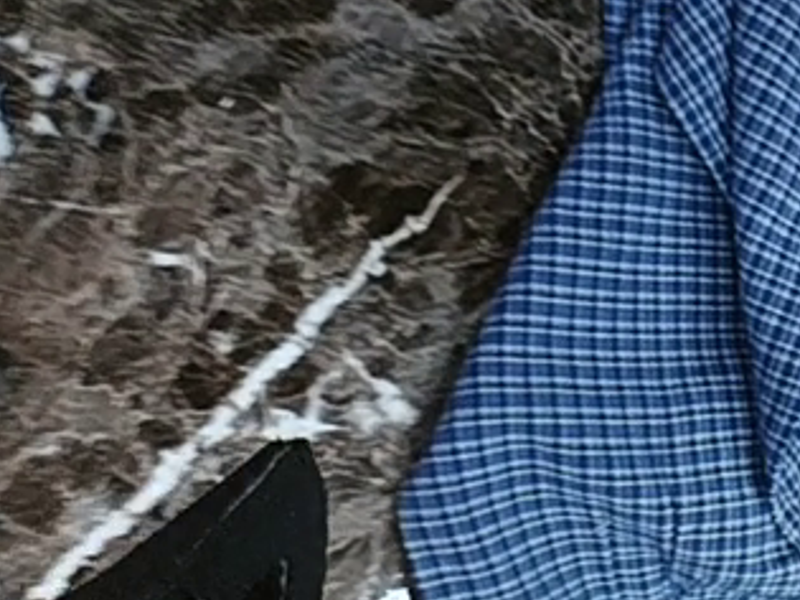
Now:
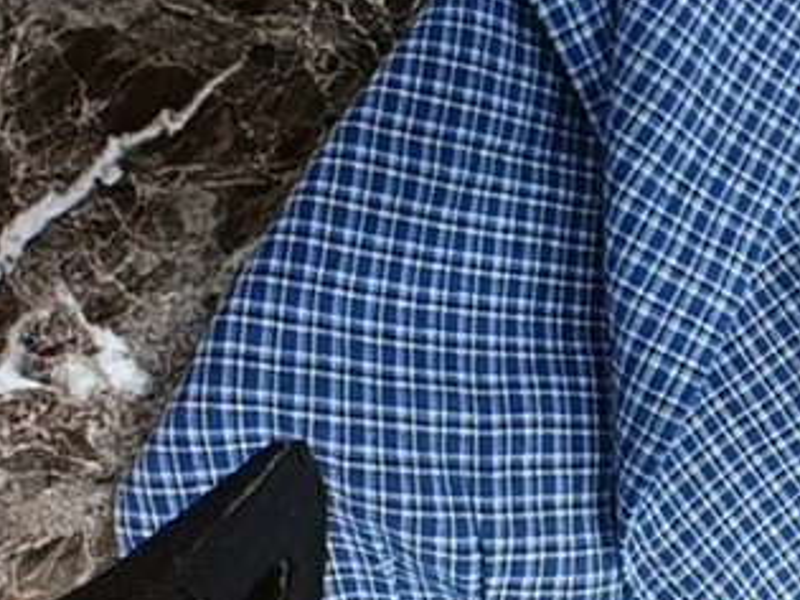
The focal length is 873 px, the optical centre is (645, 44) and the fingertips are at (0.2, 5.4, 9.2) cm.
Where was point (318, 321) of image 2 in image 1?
[543, 354]
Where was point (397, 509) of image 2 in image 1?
[612, 481]
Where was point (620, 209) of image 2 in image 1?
[750, 251]
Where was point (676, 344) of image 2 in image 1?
[798, 343]
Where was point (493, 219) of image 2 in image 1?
[658, 267]
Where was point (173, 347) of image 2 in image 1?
[434, 386]
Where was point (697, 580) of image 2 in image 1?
out of view
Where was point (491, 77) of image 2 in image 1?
[645, 164]
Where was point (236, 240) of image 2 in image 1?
[472, 303]
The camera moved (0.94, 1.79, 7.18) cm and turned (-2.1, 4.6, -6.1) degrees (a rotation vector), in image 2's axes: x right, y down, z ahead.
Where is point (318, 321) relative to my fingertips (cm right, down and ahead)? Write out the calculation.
In image 1: (543, 354)
Lens distortion: too large to triangulate
Depth by eye ≈ 15.8 cm
Right of the camera ≈ -6.4 cm
Down from the camera ≈ 5.4 cm
From the fingertips = (right, down, depth) − fingertips = (-6.4, 5.4, 15.8) − (0.2, 5.4, 9.2) = (-6.6, 0.0, 6.6) cm
Would closing now pinch that exact spot? no
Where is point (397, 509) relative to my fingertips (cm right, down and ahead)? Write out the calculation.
In image 1: (612, 481)
Lens distortion: too large to triangulate
Depth by eye ≈ 15.1 cm
Right of the camera ≈ -4.9 cm
Down from the camera ≈ 9.2 cm
From the fingertips = (right, down, depth) − fingertips = (-4.9, 9.2, 15.1) − (0.2, 5.4, 9.2) = (-5.1, 3.8, 5.9) cm
Would closing now pinch that exact spot? no
